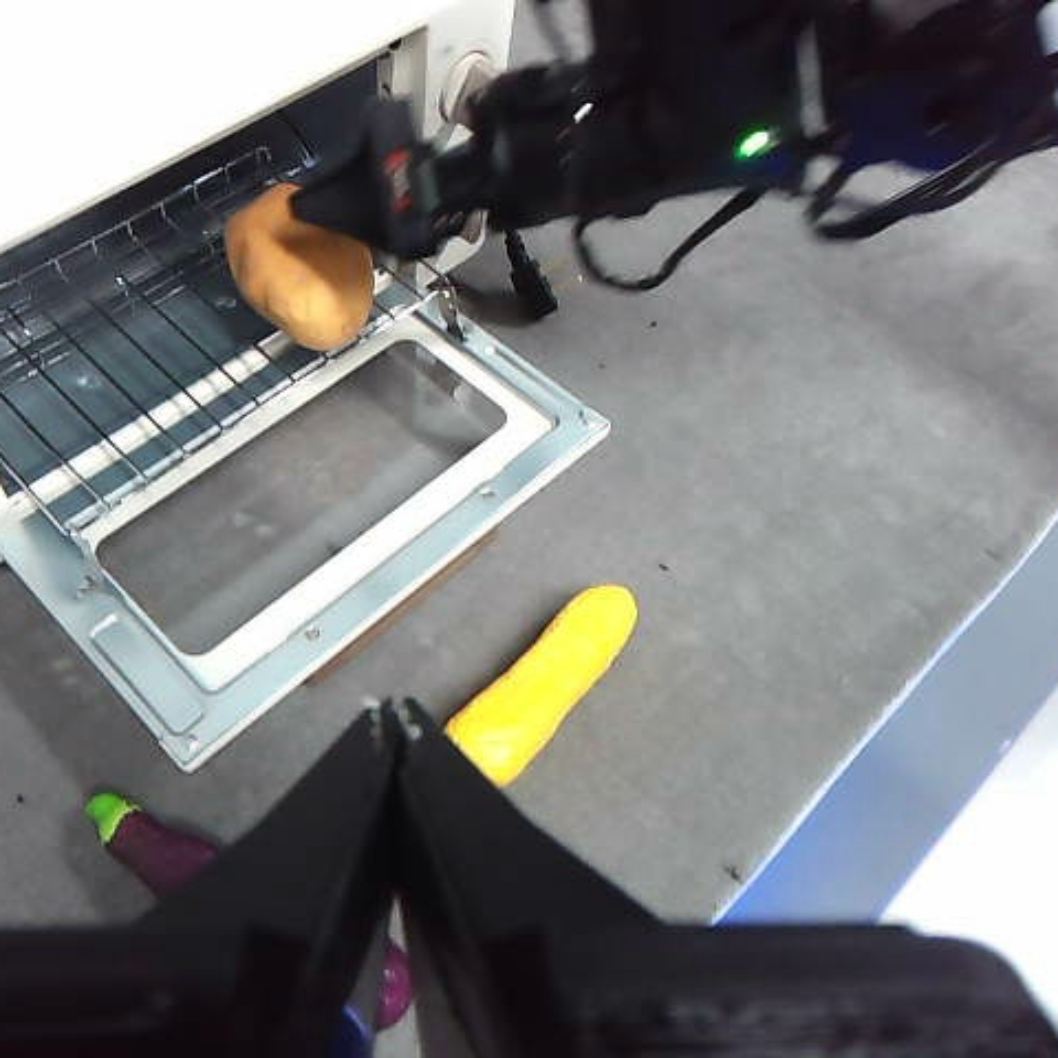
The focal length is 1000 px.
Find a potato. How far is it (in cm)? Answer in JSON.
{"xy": [305, 274], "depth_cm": 48.4}
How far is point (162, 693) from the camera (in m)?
0.462
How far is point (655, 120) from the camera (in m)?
0.379
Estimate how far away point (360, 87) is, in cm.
54.2
